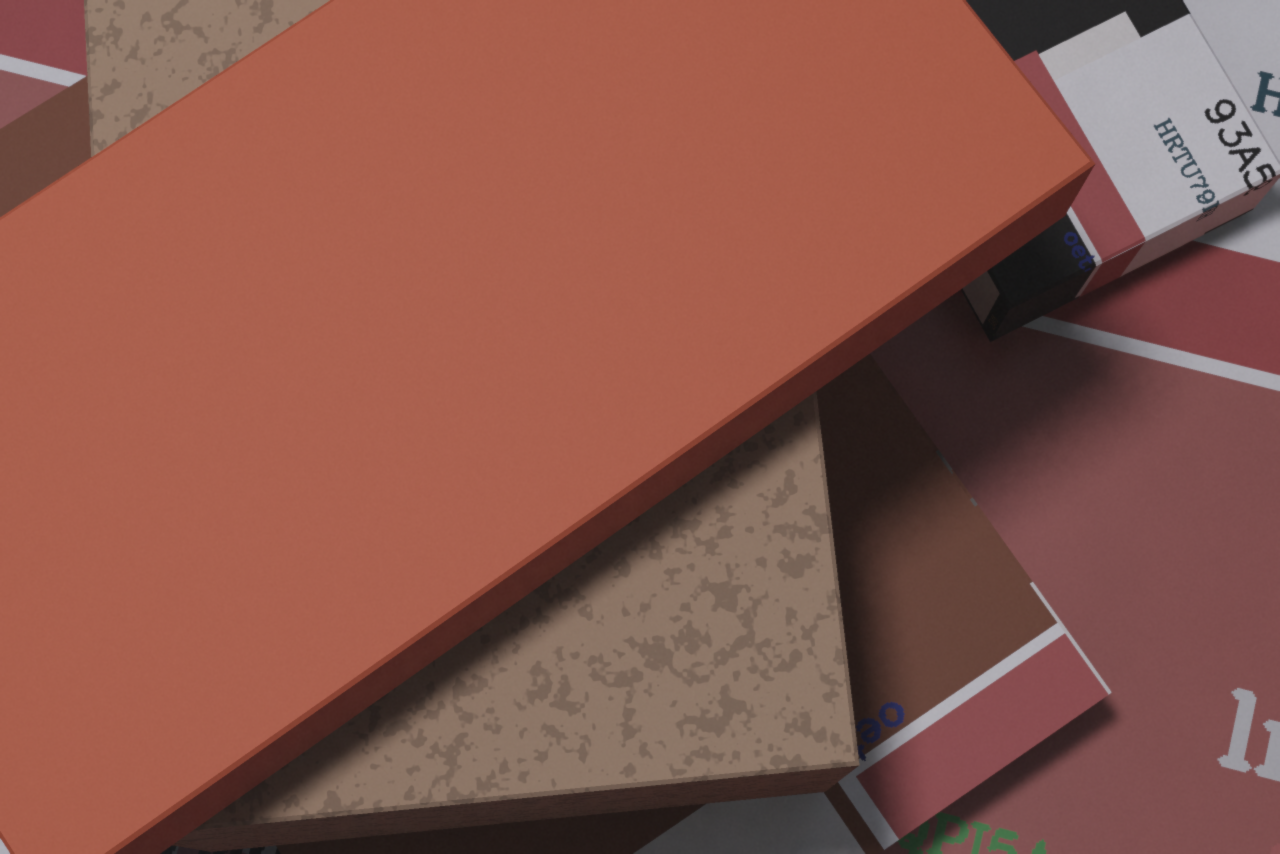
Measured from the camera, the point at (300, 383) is 389 mm away.
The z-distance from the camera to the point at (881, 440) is 505 mm.
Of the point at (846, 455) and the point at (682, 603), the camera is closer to the point at (682, 603).
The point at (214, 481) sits 386 mm from the camera.
